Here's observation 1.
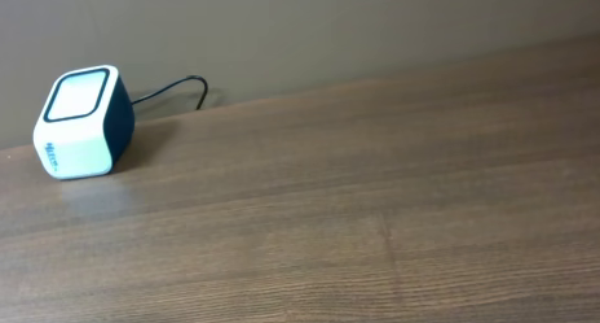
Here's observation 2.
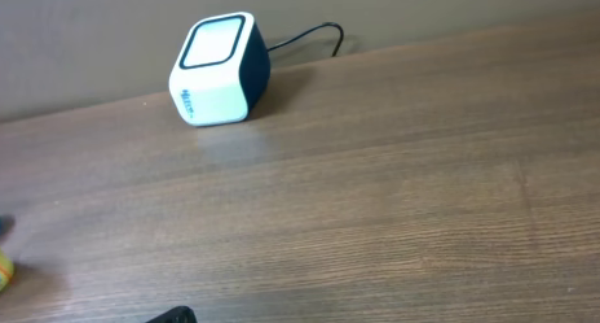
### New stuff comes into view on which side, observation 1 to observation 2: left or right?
left

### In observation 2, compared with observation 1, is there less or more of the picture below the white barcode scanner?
more

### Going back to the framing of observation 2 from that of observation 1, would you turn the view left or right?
left

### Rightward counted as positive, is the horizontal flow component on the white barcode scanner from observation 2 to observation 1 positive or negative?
negative

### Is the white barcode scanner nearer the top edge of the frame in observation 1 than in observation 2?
no

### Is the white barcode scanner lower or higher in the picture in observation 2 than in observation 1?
higher

